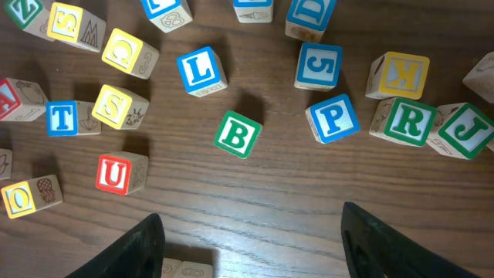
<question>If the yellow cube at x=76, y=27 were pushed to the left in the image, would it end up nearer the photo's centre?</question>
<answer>No.</answer>
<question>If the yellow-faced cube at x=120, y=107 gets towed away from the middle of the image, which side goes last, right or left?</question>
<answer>Right.</answer>
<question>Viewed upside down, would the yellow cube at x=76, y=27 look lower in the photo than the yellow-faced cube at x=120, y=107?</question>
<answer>Yes.</answer>
